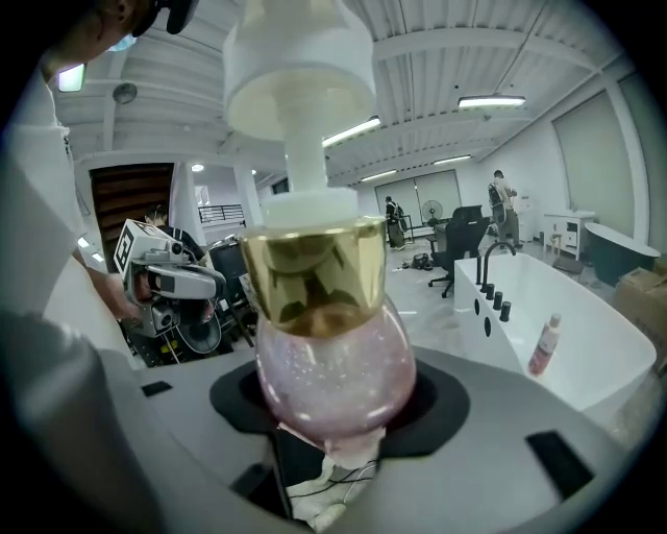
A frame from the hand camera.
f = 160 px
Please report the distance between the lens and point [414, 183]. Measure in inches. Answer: 195.0in
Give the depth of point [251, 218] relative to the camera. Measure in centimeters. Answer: 230.3cm
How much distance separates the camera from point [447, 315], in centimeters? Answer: 141.6cm
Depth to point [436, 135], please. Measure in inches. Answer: 104.1in
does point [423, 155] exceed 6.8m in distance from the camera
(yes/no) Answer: No
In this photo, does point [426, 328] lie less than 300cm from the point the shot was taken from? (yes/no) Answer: Yes
